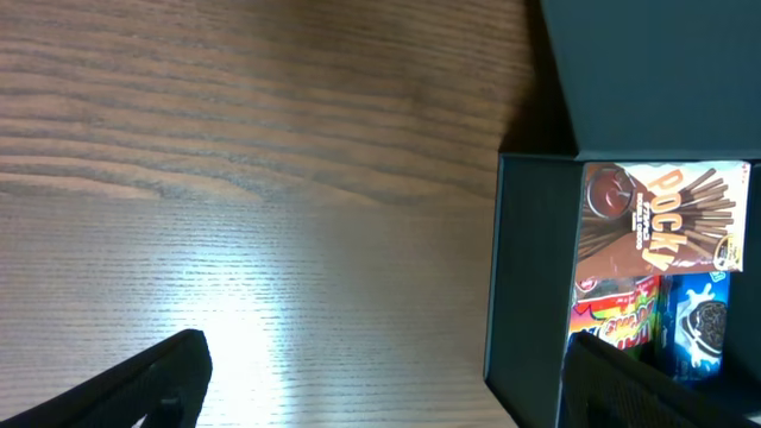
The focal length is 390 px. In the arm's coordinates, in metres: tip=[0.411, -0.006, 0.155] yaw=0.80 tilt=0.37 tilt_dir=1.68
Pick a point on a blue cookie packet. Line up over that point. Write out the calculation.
Blue cookie packet: pixel (693, 302)
Where the gripper would land: (322, 223)
Offset right in the picture ~ 0.266 m
Offset up in the picture ~ -0.060 m
Picture right, in the arm's axes = (cos(yaw), sin(yaw)) = (cos(0.80), sin(0.80)) = (0.697, 0.717)
Picture up, in the arm's axes = (-sin(yaw), cos(yaw)) = (-0.717, 0.697)
Move = offset right * picture right + offset up * picture up = 0.266 * (0.697, 0.717) + (-0.060) * (-0.717, 0.697) = (0.228, 0.149) m
Goal = tip + move = (0.411, -0.006) + (0.228, 0.149) = (0.639, 0.143) m
Length of the move = sqrt(0.228**2 + 0.149**2) = 0.272 m
Lined up before the move (within 0.02 m)? 0.272 >= 0.02, so no
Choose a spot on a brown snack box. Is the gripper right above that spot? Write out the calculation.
Brown snack box: pixel (661, 208)
Where the gripper would land: (322, 223)
Offset right in the picture ~ 0.205 m
Offset up in the picture ~ 0.014 m
Picture right, in the arm's axes = (cos(yaw), sin(yaw)) = (cos(0.80), sin(0.80)) = (0.697, 0.717)
Picture up, in the arm's axes = (-sin(yaw), cos(yaw)) = (-0.717, 0.697)
Move = offset right * picture right + offset up * picture up = 0.205 * (0.697, 0.717) + 0.014 * (-0.717, 0.697) = (0.133, 0.157) m
Goal = tip + move = (0.411, -0.006) + (0.133, 0.157) = (0.544, 0.151) m
Length of the move = sqrt(0.133**2 + 0.157**2) = 0.206 m
Lined up (within 0.02 m)? 0.206 >= 0.02, so no
